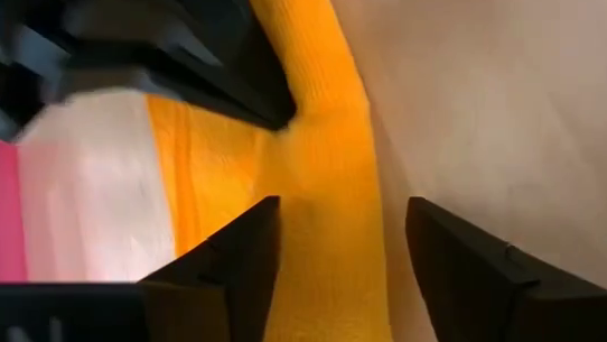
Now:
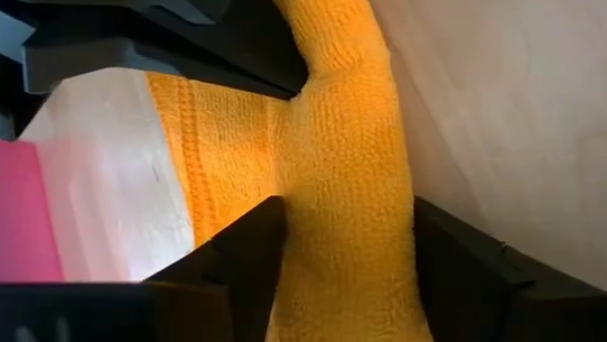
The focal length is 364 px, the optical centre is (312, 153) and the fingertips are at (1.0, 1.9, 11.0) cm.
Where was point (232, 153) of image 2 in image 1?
[221, 175]
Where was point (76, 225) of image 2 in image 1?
[51, 228]
